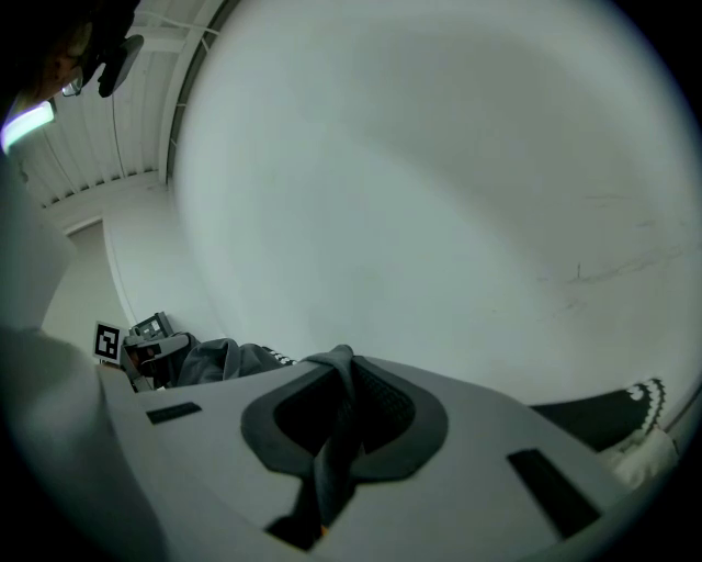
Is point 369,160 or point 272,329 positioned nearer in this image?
point 369,160

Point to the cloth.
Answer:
[332,470]

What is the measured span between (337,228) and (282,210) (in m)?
0.182

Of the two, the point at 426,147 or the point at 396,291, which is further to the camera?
the point at 396,291

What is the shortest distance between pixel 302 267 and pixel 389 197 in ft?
0.930

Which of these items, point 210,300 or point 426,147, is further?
point 210,300

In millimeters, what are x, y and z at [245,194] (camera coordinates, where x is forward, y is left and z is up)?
(469, 364, 270)

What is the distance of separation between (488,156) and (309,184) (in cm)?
32.9

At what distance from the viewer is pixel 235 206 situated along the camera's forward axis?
0.527m

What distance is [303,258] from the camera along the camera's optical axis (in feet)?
1.364

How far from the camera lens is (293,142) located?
1.008 feet

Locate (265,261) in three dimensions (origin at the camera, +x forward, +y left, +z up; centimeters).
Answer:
(52.3, 29.5, 4.3)

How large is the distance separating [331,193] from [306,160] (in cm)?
10.3

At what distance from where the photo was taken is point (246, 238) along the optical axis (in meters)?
0.552

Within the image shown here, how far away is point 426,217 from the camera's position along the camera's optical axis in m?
0.239

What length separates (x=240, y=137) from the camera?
15.42 inches

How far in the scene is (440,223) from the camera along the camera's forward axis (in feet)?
0.756

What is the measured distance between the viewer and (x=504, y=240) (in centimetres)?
18.7
